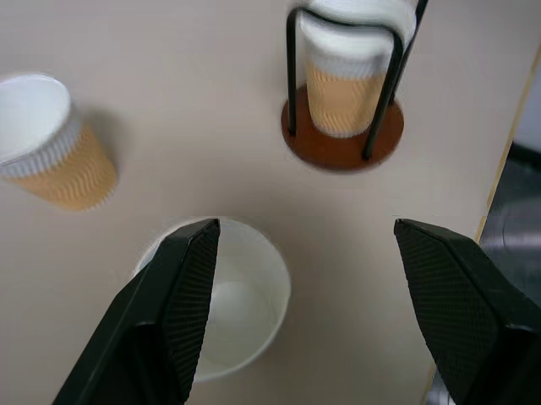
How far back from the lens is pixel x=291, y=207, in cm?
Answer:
Approx. 28.0 centimeters
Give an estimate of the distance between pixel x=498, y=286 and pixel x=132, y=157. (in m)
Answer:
Approx. 0.313 meters
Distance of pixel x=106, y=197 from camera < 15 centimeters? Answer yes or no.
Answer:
No
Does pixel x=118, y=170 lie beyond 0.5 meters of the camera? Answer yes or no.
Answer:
No
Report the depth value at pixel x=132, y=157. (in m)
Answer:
Approx. 0.316 meters
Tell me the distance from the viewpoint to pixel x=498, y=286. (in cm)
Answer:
Approx. 6.4 centimeters
